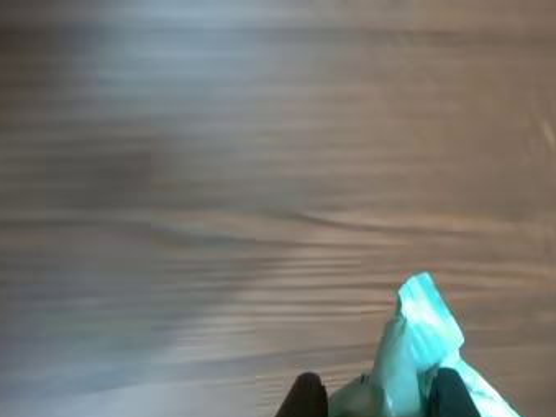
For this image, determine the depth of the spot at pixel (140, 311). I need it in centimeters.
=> 23.8
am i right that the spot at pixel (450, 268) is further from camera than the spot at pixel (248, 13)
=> Yes.
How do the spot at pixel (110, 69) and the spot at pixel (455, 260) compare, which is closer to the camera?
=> spot at pixel (110, 69)
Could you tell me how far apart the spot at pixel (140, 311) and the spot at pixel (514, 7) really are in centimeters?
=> 22.8
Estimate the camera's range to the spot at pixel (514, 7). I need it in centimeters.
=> 25.2
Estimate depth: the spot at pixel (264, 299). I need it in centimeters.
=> 25.5
